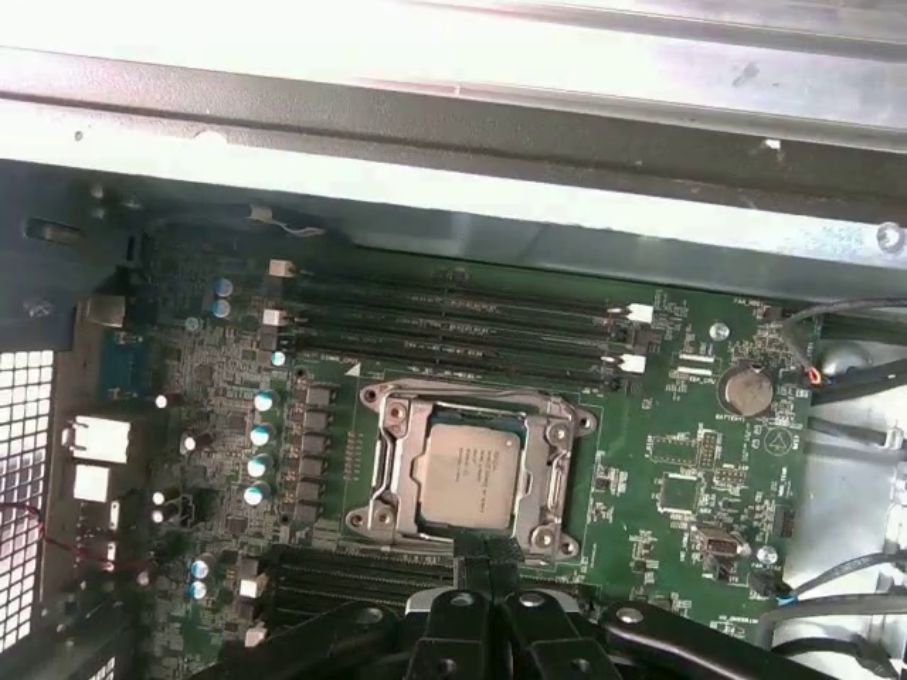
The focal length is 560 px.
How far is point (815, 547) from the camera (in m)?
0.261
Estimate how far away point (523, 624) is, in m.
0.101
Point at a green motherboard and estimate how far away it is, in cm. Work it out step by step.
Position in the image: (675, 383)
Edge pixels: (161, 455), (807, 408)
Size in the image = √((807 - 161)² + (455 - 408)²) = 648 px
Actual size ≈ 29.1 cm
Distance from the camera = focal length · actual size / size in the image = 560 · 29.1 / 648 = 25.1 cm
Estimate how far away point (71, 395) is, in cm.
22.5
